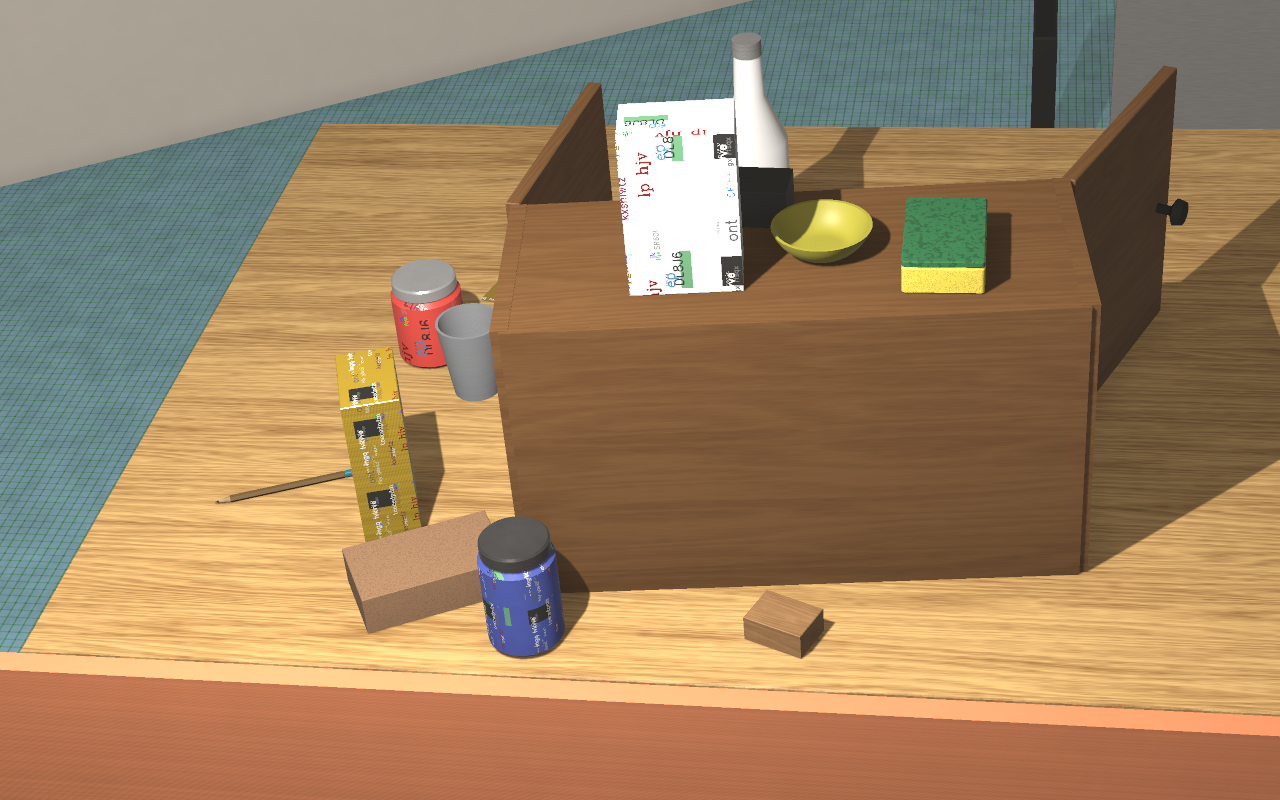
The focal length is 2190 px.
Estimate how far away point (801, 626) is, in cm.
190.1
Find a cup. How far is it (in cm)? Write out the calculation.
Location: (468, 350)
Edge pixels: (463, 304), (468, 400)
Span in the image = sqrt((468 - 463)^2 + (400 - 304)^2) = 96 px
Real span: about 10.0 cm
Distance = focal length * real span / span in the image = 2190 * 10.0 / 96 = 228.1 cm
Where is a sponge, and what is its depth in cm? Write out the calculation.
Location: (944, 246)
Edge pixels: (902, 246), (985, 246)
Span in the image = 985 - 902 = 83 px
Real span: about 6.9 cm
Distance = focal length * real span / span in the image = 2190 * 6.9 / 83 = 182.1 cm
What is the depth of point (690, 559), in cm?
197.5
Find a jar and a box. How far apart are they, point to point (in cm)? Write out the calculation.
Jar: at (520, 586), depth: about 188.2 cm
Box: at (377, 442), depth: about 201.3 cm
Gap across the image: about 18.5 cm
Depth gap = 201.3 - 188.2 = 13.1 cm
Total distance = sqrt(gap across the image^2 + depth gap^2) = sqrt(18.5^2 + 13.1^2) = 22.7 cm
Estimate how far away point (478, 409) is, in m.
2.255
